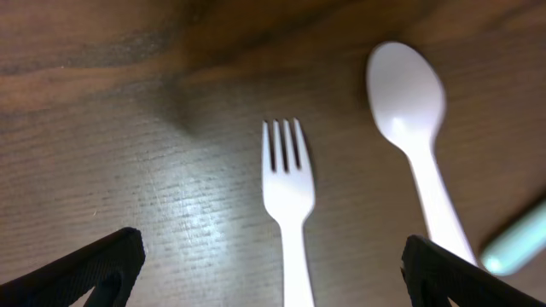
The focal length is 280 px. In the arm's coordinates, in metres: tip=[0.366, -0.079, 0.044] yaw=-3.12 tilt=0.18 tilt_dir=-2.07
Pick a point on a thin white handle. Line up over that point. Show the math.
Thin white handle: at (446, 234)
Where the gripper would land: (262, 195)
Gap right in the picture ≈ 0.109 m
Gap up in the picture ≈ -0.030 m
Picture right, in the arm's axes = (cos(yaw), sin(yaw)) = (cos(-3.12), sin(-3.12)) = (-1.000, -0.022)
Picture up, in the arm's axes = (-sin(yaw), cos(yaw)) = (0.022, -1.000)
Move = gap right * picture right + gap up * picture up = 0.109 * (-1.000, -0.022) + (-0.030) * (0.022, -1.000) = (-0.110, 0.028) m
Goal = tip + move = (0.366, -0.079) + (-0.110, 0.028) = (0.256, -0.051) m
Distance to move = sqrt((-0.110)^2 + 0.028^2) = 0.114 m
Lined up before the move (within 0.02 m)? 0.114 >= 0.02, so no
